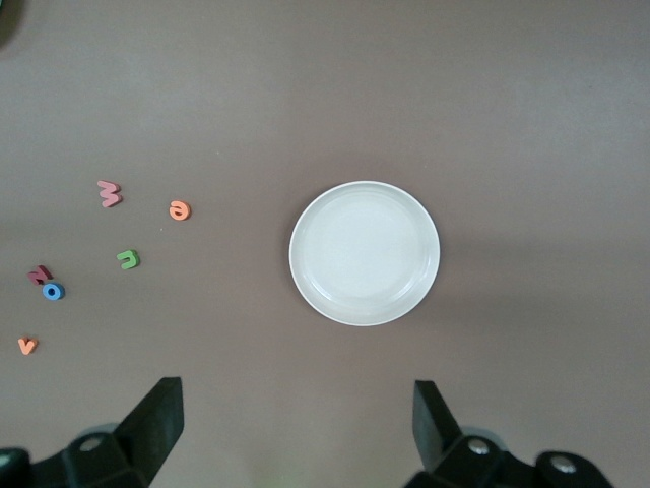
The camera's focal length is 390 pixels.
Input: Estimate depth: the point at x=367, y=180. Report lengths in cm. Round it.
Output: 52
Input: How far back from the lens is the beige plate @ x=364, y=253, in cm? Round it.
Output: 54
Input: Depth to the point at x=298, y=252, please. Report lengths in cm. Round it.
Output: 53
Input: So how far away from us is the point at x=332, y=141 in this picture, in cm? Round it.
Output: 51
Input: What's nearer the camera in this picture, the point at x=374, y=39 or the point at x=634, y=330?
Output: point at x=374, y=39
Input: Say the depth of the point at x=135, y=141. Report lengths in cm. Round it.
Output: 51
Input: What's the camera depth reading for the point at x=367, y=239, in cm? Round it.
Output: 53
